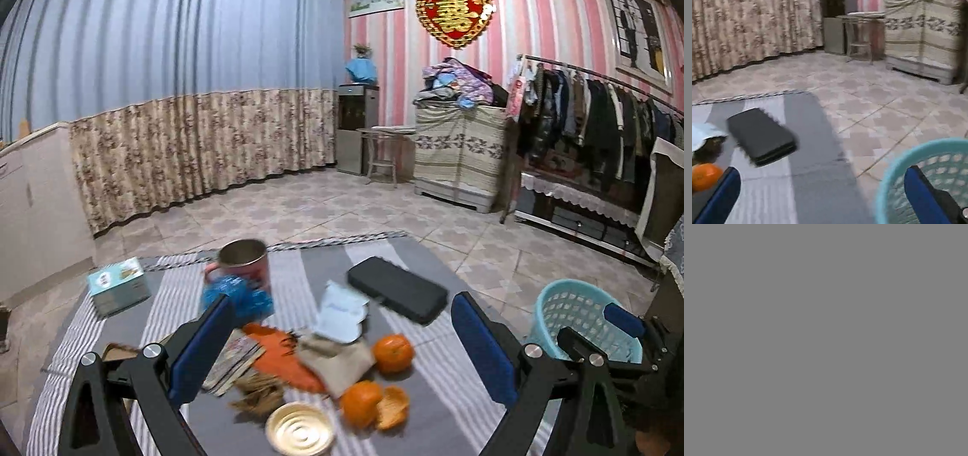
Range to the black case seen at column 763, row 137? Roughly is fine.
=> 14 in.
how far away is the black case seen at column 763, row 137 from the oranges seen at column 706, row 177
Roughly is fine.
=> 5 in.
is the oranges seen at column 706, row 177 nearer to camera compared to pixel column 823, row 172
=> Yes.
nearer the camera? pixel column 753, row 125 or pixel column 712, row 14
=> Pixel column 753, row 125.
pixel column 935, row 208 or pixel column 738, row 58 nearer to camera
=> Pixel column 935, row 208.
Pixel column 895, row 0 vs pixel column 926, row 124, which is nearer the lens?
=> Pixel column 926, row 124.
